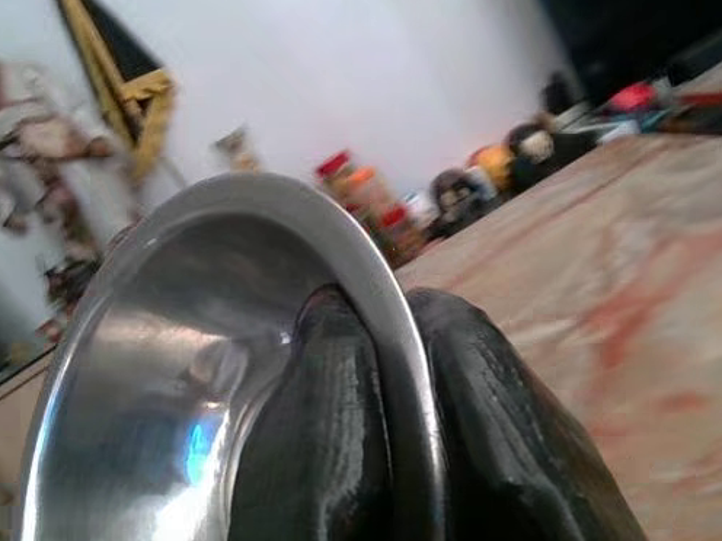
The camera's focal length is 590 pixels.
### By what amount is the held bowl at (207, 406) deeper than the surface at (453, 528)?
8.2 centimeters

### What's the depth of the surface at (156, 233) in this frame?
13.2 centimeters

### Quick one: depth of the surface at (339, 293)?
8.8 centimeters

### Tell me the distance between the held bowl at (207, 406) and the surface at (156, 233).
4.7 centimeters

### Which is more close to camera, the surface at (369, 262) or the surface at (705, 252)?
the surface at (369, 262)

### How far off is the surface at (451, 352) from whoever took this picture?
7.2 centimeters

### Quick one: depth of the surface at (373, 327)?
7.8 centimeters

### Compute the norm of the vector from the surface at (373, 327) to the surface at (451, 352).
1.2 centimeters

